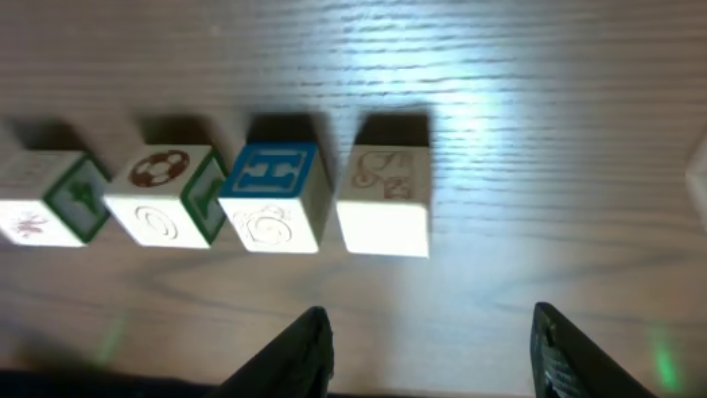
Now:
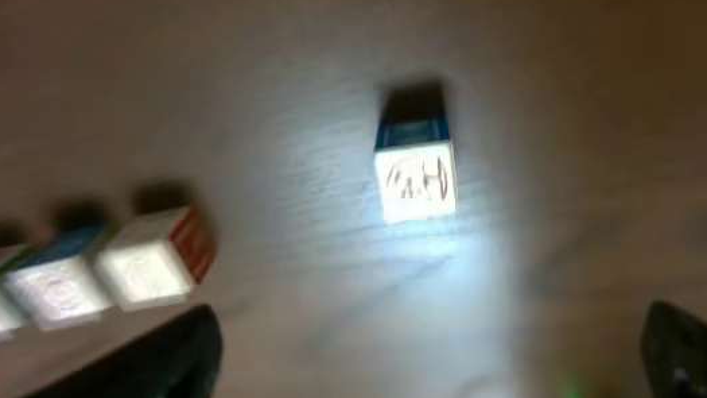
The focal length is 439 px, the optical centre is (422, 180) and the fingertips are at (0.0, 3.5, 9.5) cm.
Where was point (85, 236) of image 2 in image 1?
[292, 164]
